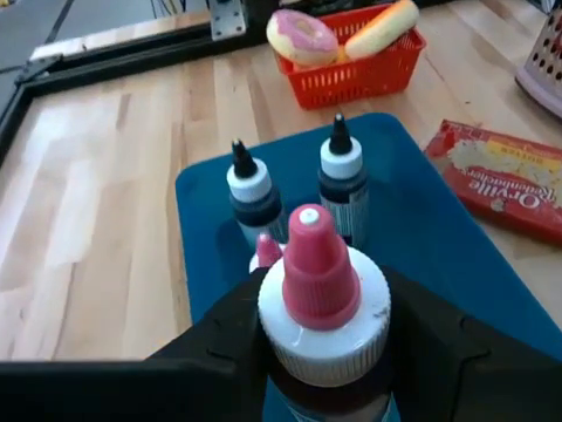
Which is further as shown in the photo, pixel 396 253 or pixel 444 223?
pixel 396 253

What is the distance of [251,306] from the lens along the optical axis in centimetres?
7.9

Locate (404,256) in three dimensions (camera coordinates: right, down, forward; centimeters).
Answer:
(9.9, 3.6, 29.9)

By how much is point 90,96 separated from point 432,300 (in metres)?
0.58

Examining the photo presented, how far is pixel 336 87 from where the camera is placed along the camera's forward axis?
1.368 ft

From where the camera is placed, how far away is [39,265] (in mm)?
356

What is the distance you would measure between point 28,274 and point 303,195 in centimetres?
26.3

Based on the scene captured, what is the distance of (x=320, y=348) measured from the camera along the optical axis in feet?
0.24

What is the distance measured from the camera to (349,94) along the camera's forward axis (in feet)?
1.40

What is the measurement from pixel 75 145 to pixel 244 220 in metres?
0.32

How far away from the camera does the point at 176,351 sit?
2.41 inches

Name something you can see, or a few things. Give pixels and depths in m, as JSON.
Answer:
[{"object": "small bottle", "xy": [321, 307], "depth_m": 0.071}]

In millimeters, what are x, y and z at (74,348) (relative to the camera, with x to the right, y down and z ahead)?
(-160, 107, 296)

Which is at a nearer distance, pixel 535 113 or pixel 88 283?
pixel 88 283

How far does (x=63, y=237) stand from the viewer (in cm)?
37.4

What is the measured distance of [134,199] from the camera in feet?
1.28

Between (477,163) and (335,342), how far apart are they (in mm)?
307

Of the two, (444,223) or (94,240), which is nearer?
(444,223)
